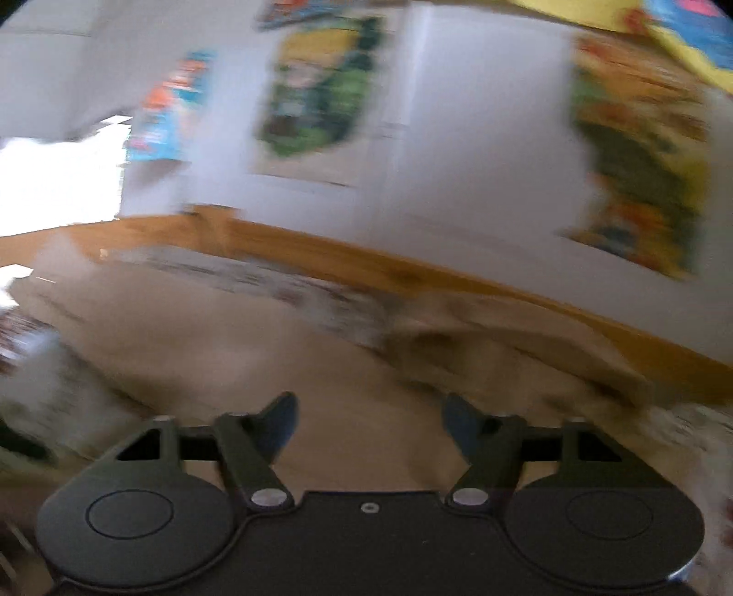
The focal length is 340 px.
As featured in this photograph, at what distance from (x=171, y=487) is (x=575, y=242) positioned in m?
0.548

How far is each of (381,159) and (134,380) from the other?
0.509 m

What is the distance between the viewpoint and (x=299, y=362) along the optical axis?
0.454 m

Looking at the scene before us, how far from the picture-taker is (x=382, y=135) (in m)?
0.538

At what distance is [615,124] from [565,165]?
0.124m

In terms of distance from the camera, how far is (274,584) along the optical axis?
3.5 centimetres

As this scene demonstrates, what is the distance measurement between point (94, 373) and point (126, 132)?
1001 mm

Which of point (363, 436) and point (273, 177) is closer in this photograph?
point (363, 436)

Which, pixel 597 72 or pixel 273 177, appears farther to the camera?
pixel 273 177

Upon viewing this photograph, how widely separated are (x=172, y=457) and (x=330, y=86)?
690mm

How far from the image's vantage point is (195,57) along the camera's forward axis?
623 mm

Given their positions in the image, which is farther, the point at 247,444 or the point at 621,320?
the point at 621,320

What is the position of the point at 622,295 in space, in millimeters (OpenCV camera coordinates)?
(390, -33, 425)

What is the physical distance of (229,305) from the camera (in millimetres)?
457

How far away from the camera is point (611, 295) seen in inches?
17.06

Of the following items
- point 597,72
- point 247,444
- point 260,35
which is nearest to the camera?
point 247,444

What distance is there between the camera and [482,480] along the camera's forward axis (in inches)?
2.39

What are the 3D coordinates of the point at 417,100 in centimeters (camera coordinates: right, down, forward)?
(7.8, -37.0, 49.9)

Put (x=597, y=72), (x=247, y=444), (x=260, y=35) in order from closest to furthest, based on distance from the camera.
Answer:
(x=247, y=444)
(x=597, y=72)
(x=260, y=35)

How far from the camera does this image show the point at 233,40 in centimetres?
63.1

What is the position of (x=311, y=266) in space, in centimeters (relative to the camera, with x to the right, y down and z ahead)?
(-10.2, -8.4, 57.0)

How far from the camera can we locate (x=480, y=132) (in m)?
0.472

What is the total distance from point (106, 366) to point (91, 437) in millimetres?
92
